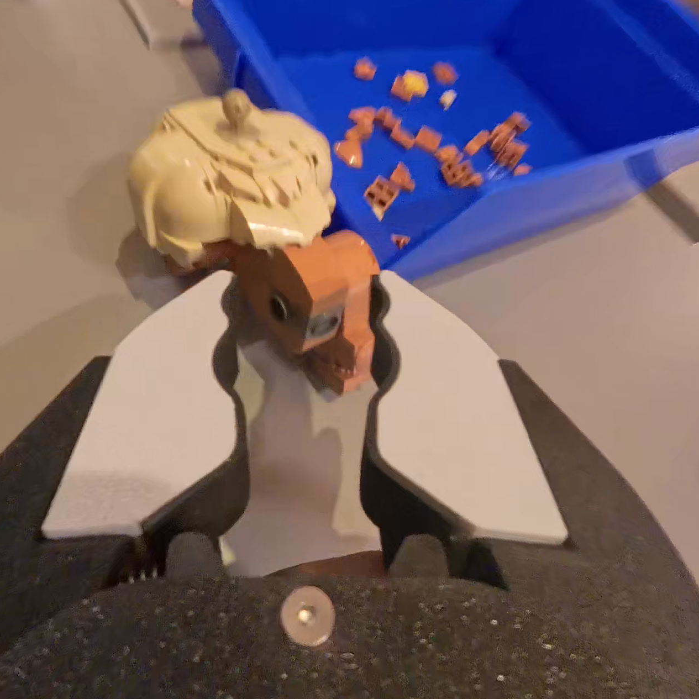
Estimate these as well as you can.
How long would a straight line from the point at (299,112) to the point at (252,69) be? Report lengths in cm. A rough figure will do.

Just about 4 cm.

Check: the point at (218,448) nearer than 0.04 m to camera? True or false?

False.

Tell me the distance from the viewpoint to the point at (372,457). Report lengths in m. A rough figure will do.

The point at (372,457) sits about 0.08 m away.

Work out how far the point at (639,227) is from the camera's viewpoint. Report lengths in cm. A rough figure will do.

36 cm.

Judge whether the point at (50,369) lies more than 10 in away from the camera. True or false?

False.

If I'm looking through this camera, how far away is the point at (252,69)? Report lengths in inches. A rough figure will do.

Looks like 8 in.

